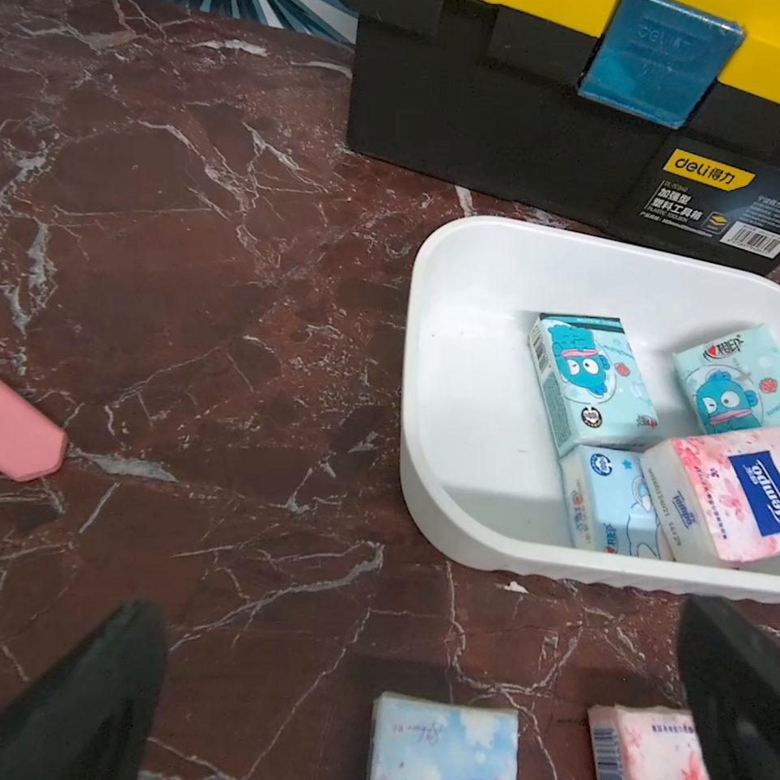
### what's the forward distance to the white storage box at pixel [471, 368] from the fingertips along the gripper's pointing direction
Roughly 7.9 in ahead of the tips.

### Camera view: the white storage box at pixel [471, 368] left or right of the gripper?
Right, I think.

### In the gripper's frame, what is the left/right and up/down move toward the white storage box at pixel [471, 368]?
It's 1.1 in right and 3.1 in down.

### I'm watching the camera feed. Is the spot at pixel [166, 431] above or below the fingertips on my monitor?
The spot at pixel [166, 431] appears above the fingertips in the camera image.

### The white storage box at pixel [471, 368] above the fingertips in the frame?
Yes.

